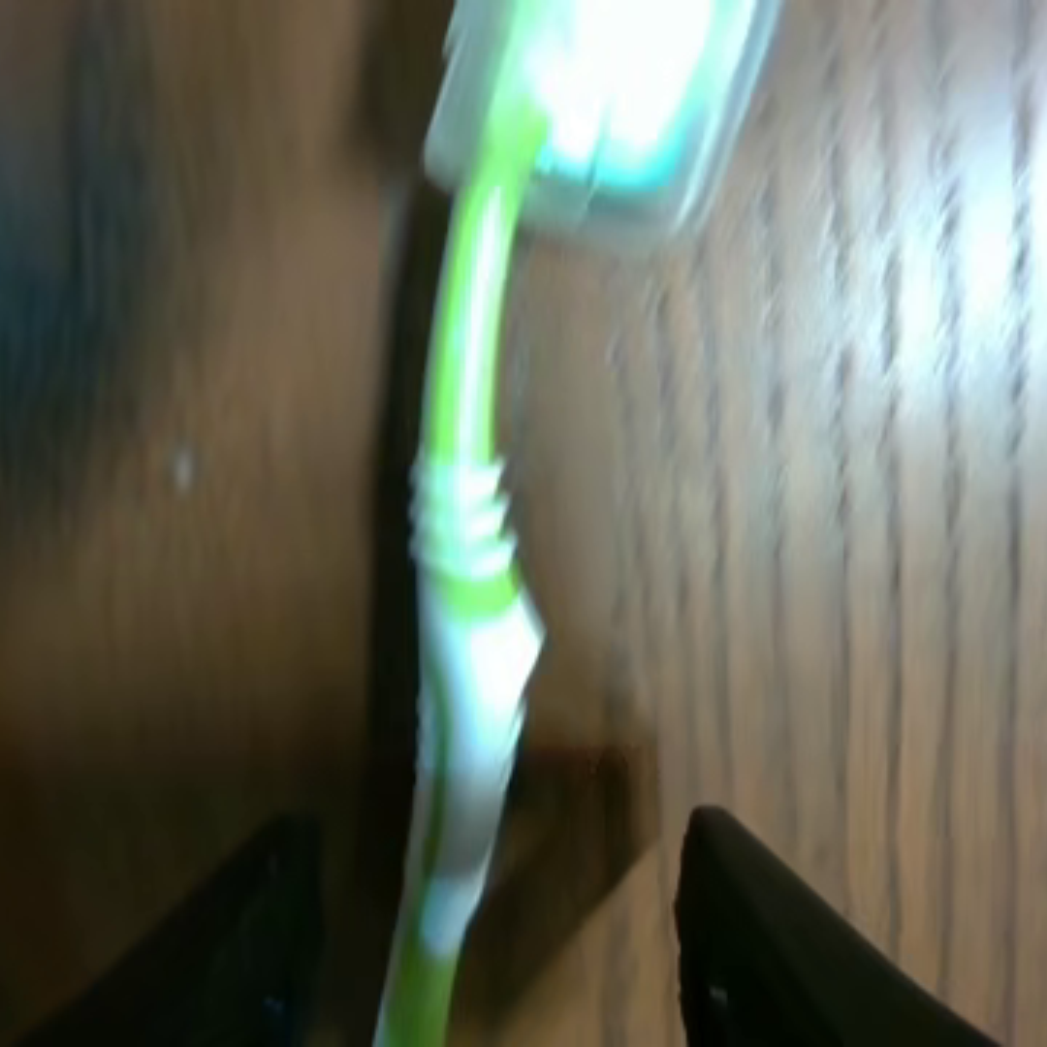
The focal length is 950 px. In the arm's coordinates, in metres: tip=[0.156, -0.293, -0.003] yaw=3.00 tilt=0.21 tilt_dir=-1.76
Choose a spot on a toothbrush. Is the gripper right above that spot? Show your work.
Toothbrush: at (597, 85)
Going straight down, the gripper lands at: (469, 859)
Offset right in the image ≈ 0.009 m
Offset up in the image ≈ 0.072 m
Image right, in the arm's axes = (cos(yaw), sin(yaw)) = (cos(3.00), sin(3.00)) = (-0.990, 0.141)
Image up, in the arm's axes = (-sin(yaw), cos(yaw)) = (-0.141, -0.990)
Move = offset right × image right + offset up × image up = 0.009 × (-0.990, 0.141) + 0.072 × (-0.141, -0.990) = (-0.019, -0.070) m
New position = tip + move = (0.156, -0.293) + (-0.019, -0.070) = (0.137, -0.363) m
Length of the move = √((-0.019)² + (-0.070)²) = 0.073 m
Lined up (within 0.02 m)? 0.073 ≥ 0.02, so no
